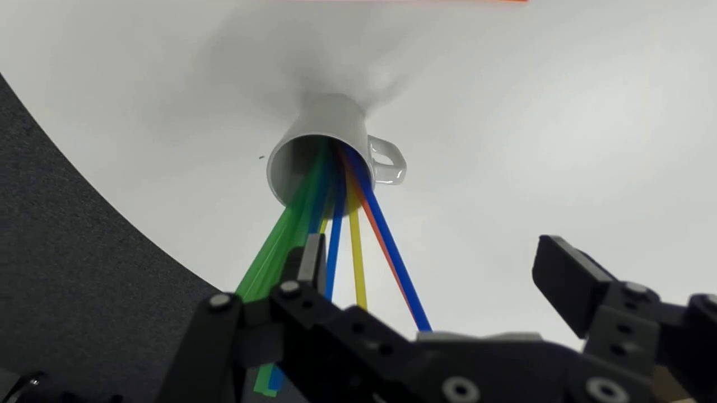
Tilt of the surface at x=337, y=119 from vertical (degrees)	8°
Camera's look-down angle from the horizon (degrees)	52°
